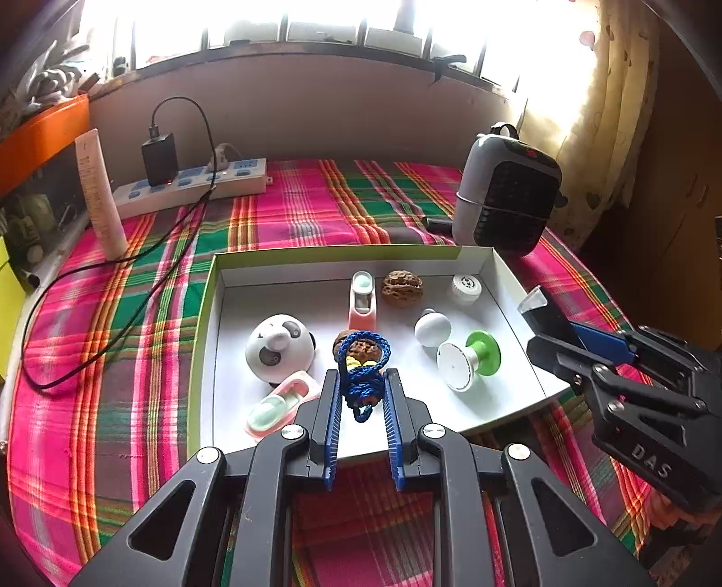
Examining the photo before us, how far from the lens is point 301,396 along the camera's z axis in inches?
5.42

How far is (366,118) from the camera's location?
43.3 cm

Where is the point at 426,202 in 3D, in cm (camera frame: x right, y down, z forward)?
(9.1, -14.4, 36.1)

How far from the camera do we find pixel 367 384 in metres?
0.112

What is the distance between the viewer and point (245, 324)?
0.608 feet

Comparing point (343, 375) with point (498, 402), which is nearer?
point (343, 375)

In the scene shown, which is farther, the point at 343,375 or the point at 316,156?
the point at 316,156

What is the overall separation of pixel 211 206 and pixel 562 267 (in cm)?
47.4

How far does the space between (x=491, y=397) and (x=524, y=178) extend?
0.666 feet

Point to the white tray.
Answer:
[505, 289]

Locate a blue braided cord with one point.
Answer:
[363, 361]

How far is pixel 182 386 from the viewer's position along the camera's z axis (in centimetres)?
14.9

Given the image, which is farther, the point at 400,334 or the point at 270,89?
the point at 270,89

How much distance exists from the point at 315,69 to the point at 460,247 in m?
0.406

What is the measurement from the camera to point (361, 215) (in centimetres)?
30.9

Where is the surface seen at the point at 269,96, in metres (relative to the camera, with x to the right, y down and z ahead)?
(-0.156, -0.356, 0.354)

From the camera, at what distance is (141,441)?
0.385 ft

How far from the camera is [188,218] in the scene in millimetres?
269

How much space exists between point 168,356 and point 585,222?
987 millimetres
